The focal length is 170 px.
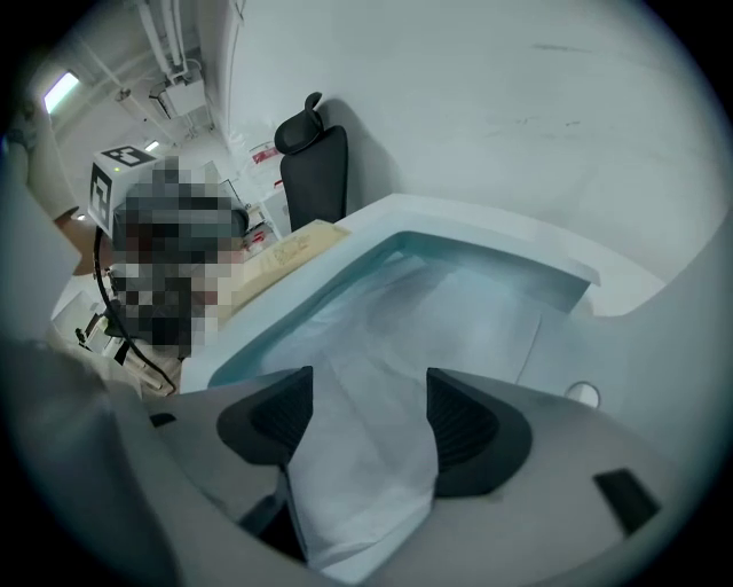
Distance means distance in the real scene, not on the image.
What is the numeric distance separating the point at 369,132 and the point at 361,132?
0.039m

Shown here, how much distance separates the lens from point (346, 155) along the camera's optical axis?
1.429 ft

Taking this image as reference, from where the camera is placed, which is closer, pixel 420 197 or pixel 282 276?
pixel 282 276

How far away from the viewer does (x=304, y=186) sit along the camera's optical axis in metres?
0.659

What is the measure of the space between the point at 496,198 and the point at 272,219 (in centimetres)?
126.5

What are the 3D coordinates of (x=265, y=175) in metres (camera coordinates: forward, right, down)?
(0.937, -0.691, -0.748)

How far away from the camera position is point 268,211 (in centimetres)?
103.3

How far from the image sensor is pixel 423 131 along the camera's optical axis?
0.330m

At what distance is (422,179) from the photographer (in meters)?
0.428

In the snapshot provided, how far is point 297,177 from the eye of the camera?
66.9 cm

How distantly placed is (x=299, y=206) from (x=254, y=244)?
130.9 centimetres

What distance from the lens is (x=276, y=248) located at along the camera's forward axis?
28.4 centimetres

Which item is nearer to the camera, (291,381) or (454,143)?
(291,381)

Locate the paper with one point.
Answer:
[372,470]

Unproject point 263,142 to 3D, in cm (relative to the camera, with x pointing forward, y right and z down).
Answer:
(81.2, -66.9, -93.0)

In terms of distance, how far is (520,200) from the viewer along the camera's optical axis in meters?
0.266

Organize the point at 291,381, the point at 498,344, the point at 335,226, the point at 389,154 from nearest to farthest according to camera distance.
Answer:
the point at 291,381 → the point at 498,344 → the point at 335,226 → the point at 389,154

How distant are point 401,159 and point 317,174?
31.7cm
